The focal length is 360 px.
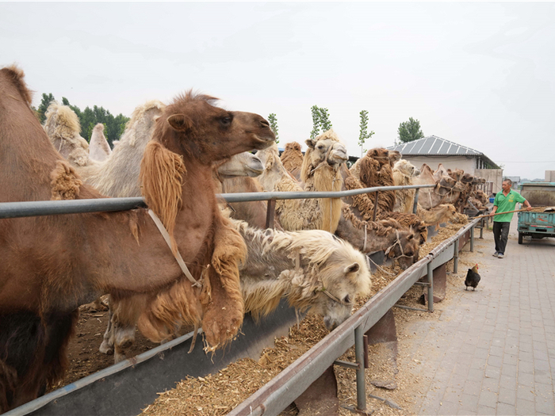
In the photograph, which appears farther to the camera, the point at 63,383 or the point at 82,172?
the point at 82,172

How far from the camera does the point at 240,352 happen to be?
2964 mm

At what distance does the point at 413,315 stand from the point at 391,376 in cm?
213

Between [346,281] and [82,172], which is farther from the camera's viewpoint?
[82,172]

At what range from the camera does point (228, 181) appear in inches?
184

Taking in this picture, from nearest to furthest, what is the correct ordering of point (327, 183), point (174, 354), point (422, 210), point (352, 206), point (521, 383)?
point (174, 354) < point (521, 383) < point (327, 183) < point (352, 206) < point (422, 210)

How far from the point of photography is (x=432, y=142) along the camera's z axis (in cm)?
3214

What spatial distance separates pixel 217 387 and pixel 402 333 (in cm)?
324

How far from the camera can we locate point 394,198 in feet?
26.1

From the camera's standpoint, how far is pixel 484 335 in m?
4.94

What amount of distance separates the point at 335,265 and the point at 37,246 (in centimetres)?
220

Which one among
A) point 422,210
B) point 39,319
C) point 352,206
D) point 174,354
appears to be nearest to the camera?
point 39,319

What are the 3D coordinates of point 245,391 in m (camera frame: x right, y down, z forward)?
(-0.22, 1.24, 2.44)

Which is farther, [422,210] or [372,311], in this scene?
[422,210]

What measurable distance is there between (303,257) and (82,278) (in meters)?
1.83

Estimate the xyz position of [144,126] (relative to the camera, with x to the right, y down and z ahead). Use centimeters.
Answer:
(-132, -81, 359)

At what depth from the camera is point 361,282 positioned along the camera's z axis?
10.3ft

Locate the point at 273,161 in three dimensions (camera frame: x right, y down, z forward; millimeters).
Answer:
(-57, -732, 5672)

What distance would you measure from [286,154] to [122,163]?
4757mm

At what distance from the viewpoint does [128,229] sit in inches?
69.2

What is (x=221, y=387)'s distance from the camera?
2.42 meters

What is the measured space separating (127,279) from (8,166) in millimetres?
799

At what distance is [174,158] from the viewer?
1901mm
